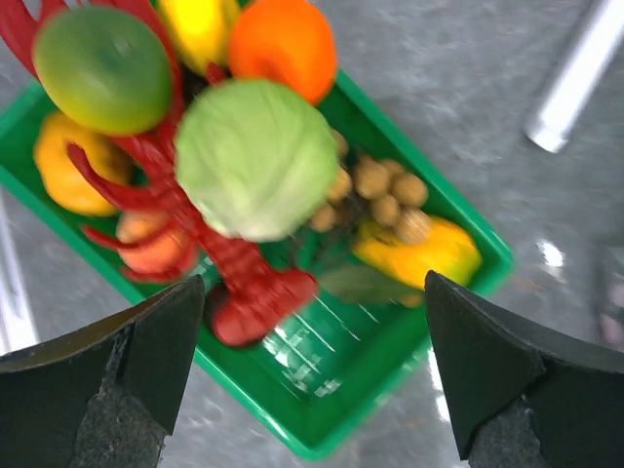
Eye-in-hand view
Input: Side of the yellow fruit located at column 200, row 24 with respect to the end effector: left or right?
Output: left
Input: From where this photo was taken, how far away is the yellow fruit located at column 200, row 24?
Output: about 28.0 centimeters
